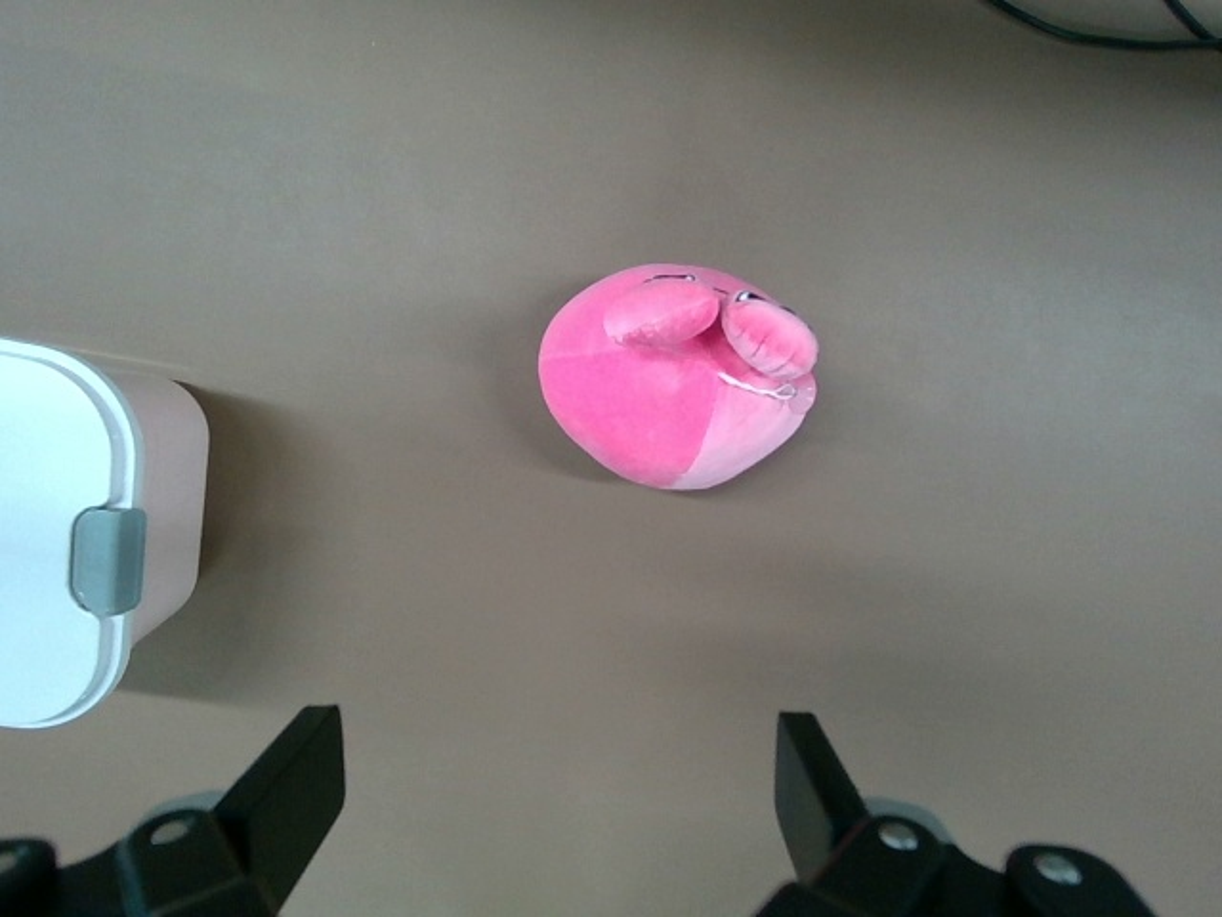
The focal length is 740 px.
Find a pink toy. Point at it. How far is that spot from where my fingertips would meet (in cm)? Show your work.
Where the fingertips would meet: pixel (567, 730), depth ≈ 16.4 cm
Pink toy: pixel (676, 367), depth ≈ 42.8 cm
Forward = object depth − fingertip depth = 42.8 − 16.4 = 26.4 cm
Right of the fingertips ≈ 4.6 cm
Down from the fingertips ≈ -11.4 cm
Total distance = √(forward² + right² + down²) = √(26.4² + 4.6² + (-11.4)²) = 29.1 cm
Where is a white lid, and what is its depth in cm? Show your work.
Location: (69, 434)
Opposite edges: (71, 358), (71, 717)
Span in the image = 717 − 358 = 359 px
Physical span ≈ 22.2 cm
Distance = focal length × physical span ÷ span in the image = 740 × 22.2 ÷ 359 = 45.8 cm
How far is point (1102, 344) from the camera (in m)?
0.575
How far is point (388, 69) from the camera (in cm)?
54.0
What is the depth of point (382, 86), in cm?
54.2
